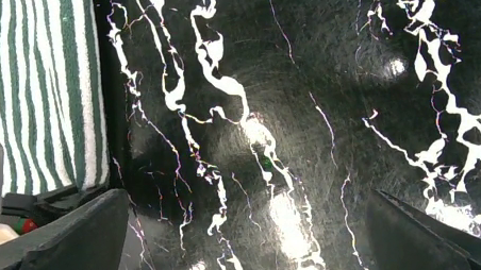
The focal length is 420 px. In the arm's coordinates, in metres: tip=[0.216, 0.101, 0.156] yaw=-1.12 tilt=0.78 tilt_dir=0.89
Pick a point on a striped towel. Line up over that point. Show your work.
Striped towel: at (3, 52)
Spot straight below the gripper: (330, 140)
Gap right in the picture ≈ -0.288 m
Gap up in the picture ≈ 0.064 m
Picture right, in the arm's axes = (cos(yaw), sin(yaw)) = (cos(-1.12), sin(-1.12)) = (0.436, -0.900)
Picture up, in the arm's axes = (-sin(yaw), cos(yaw)) = (0.900, 0.436)
Move = gap right · picture right + gap up · picture up = -0.288 · (0.436, -0.900) + 0.064 · (0.900, 0.436) = (-0.068, 0.287) m
New position = tip + move = (0.216, 0.101) + (-0.068, 0.287) = (0.148, 0.388) m
Distance to move = √((-0.068)² + 0.287²) = 0.295 m
Lined up to begin with (within 0.02 m)? 0.295 ≥ 0.02, so no
